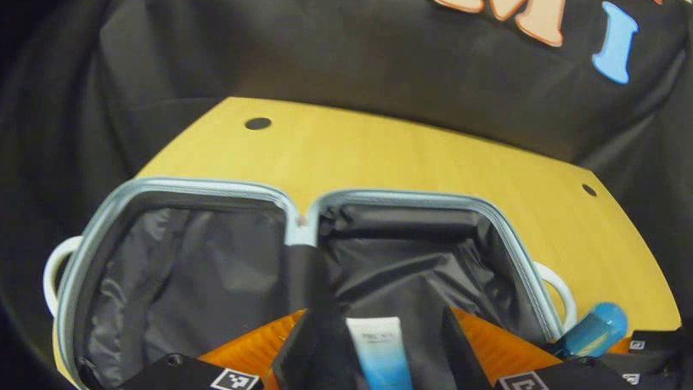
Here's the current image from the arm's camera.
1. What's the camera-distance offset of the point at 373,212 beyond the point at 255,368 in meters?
0.202 m
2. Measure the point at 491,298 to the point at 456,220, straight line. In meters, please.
0.111 m
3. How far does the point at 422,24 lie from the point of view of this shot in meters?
0.415 m
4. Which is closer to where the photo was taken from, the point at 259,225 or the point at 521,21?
the point at 259,225
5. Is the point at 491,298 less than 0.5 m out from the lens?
yes
